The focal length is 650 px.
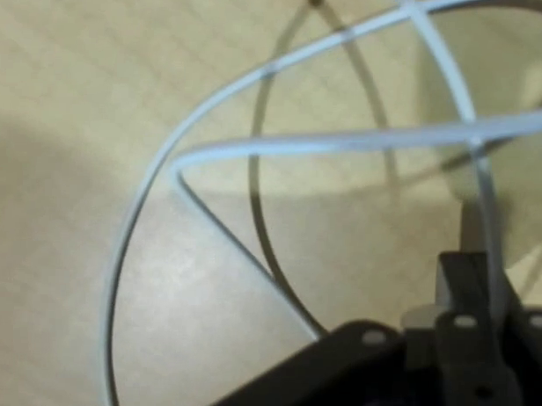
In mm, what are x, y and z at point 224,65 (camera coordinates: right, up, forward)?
(-12, 37, 177)

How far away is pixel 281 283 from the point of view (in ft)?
0.642

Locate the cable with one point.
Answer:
(403,137)

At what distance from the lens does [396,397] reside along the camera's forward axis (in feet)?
0.386

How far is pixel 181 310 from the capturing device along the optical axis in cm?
20.5

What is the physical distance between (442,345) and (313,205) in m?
0.077

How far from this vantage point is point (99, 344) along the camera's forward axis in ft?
0.705

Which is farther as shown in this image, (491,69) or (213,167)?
(213,167)

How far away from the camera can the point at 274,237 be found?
0.191 metres

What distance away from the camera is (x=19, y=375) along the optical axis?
0.225 m

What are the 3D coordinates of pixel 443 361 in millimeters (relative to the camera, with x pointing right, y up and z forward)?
(30, -27, 107)

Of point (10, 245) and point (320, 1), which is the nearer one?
point (320, 1)

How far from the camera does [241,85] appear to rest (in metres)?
0.178

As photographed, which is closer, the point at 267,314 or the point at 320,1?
the point at 320,1

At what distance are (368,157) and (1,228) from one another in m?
0.113

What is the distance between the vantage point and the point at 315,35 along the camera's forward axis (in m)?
0.170

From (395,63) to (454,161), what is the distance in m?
0.031

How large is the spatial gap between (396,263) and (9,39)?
0.123m
